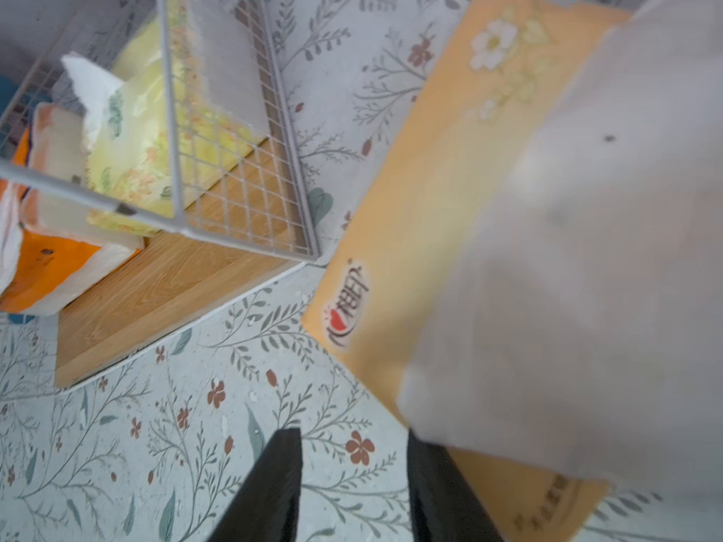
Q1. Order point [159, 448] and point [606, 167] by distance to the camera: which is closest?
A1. I'd say point [606, 167].

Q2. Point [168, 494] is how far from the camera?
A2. 240 millimeters.

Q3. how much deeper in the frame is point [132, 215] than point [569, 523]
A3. Depth difference is 30 millimeters.

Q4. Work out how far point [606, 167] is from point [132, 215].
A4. Looks like 135 millimeters.

